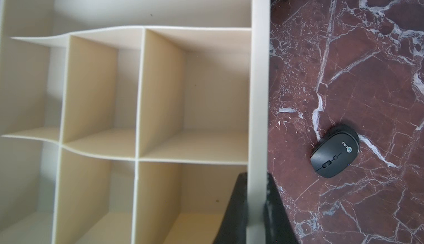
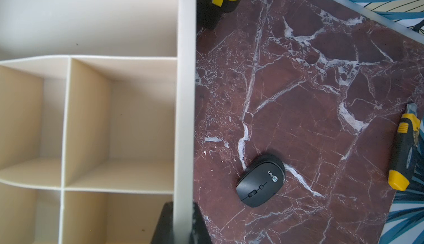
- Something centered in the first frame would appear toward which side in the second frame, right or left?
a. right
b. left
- b
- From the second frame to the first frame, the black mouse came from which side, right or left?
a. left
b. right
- a
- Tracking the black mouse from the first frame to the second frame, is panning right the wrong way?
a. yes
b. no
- a
